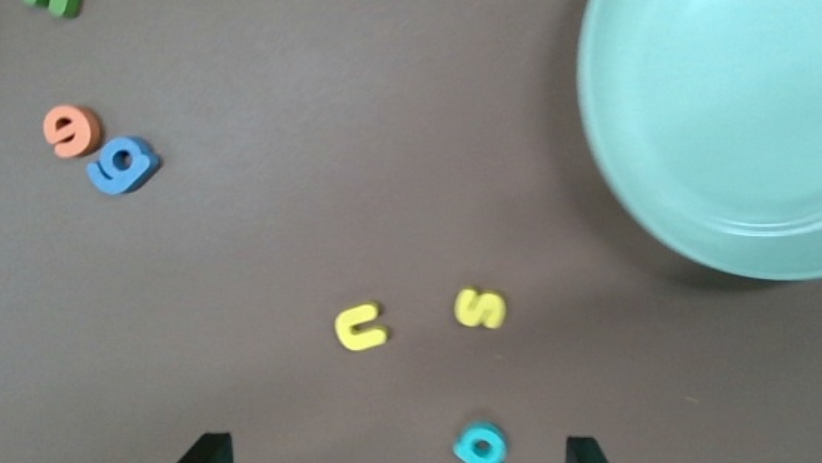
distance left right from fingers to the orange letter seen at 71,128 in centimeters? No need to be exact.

left: 18

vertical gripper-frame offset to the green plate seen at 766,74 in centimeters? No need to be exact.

up: 13

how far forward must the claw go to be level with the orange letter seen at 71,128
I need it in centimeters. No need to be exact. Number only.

15

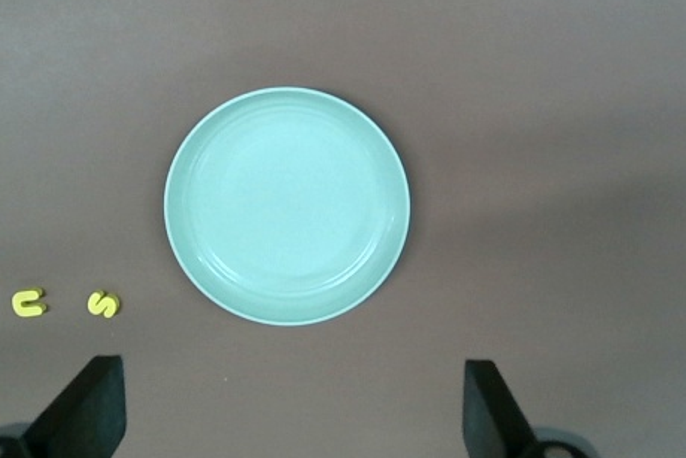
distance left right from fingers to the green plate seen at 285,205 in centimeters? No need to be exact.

left: 3

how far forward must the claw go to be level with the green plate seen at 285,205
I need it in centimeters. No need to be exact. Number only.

32

